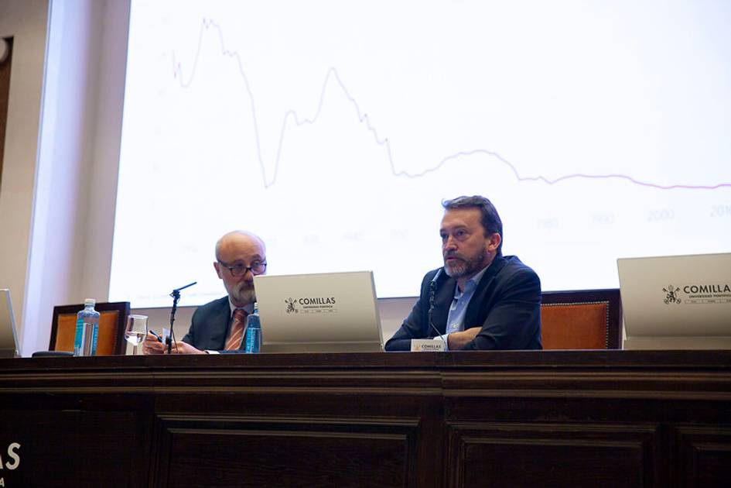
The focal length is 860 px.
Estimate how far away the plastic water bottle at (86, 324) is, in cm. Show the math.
Edge pixels: (89, 298), (84, 356)
Real size parallel to the image plane ≈ 20.0 cm
Size in pixels = √((89 - 84)² + (356 - 298)²) = 58 px
Depth = focal length · real size / size in pixels = 860 · 20.0 / 58 = 296.6 cm
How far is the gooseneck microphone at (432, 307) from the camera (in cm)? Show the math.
Edge pixels: (438, 268), (443, 350)
Real size parallel to the image plane ≈ 25.8 cm
Size in pixels = √((443 - 438)² + (350 - 268)²) = 82 px
Depth = focal length · real size / size in pixels = 860 · 25.8 / 82 = 270.6 cm
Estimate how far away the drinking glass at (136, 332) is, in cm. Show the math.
Edge pixels: (139, 314), (133, 354)
Real size parallel to the image plane ≈ 11.7 cm
Size in pixels = √((139 - 133)² + (354 - 314)²) = 40 px
Depth = focal length · real size / size in pixels = 860 · 11.7 / 40 = 251.6 cm
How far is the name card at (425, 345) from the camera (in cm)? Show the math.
Edge pixels: (410, 345), (445, 345)
Real size parallel to the image plane ≈ 8.7 cm
Size in pixels = 445 - 410 = 35 px
Depth = focal length · real size / size in pixels = 860 · 8.7 / 35 = 213.8 cm
